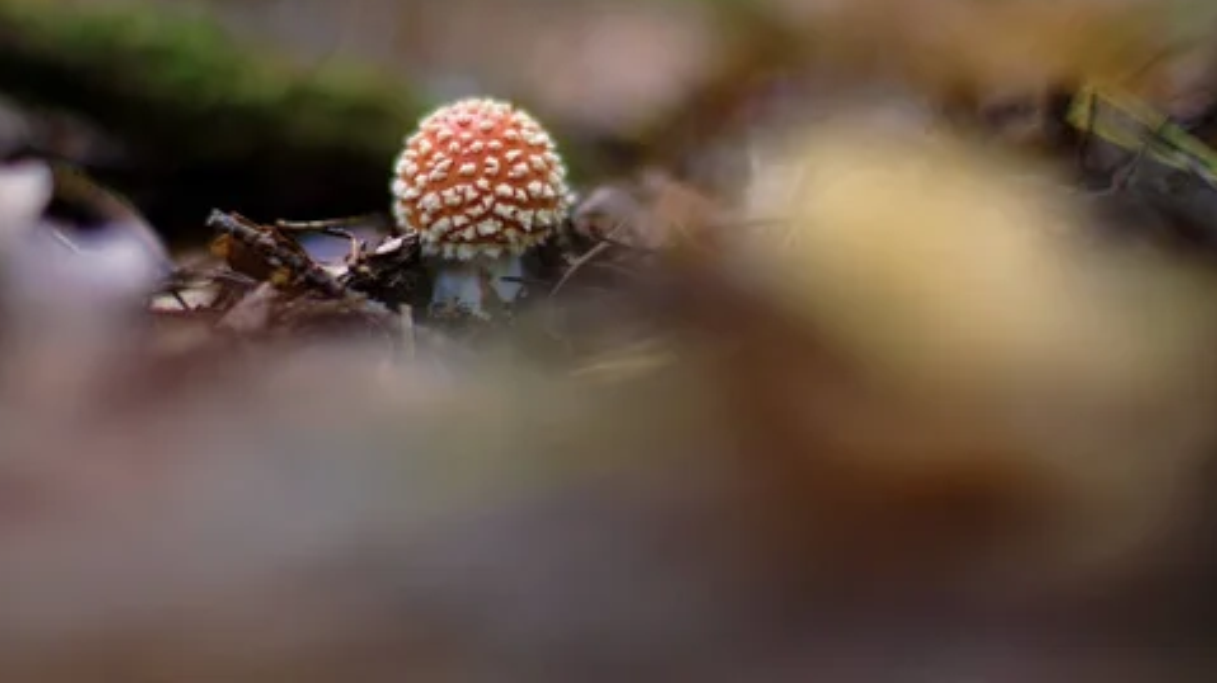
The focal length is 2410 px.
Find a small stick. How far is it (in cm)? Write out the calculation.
Pixel: (278, 255)
Endpoints: (212, 214), (346, 295)
Size in pixels = sqrt((346 - 212)^2 + (295 - 214)^2) = 157 px
True size ≈ 2.9 cm
Distance = focal length * true size / size in pixels = 2410 * 2.9 / 157 = 44.5 cm
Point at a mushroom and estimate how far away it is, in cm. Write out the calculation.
Pixel: (478, 196)
Endpoints: (471, 311), (486, 100)
Size in pixels = sqrt((486 - 471)^2 + (311 - 100)^2) = 212 px
True size ≈ 4.2 cm
Distance = focal length * true size / size in pixels = 2410 * 4.2 / 212 = 47.7 cm
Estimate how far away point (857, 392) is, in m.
0.284
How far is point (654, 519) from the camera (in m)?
0.284
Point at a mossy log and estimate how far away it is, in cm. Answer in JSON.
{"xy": [176, 100], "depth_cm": 56.8}
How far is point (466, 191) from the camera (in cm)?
47.6
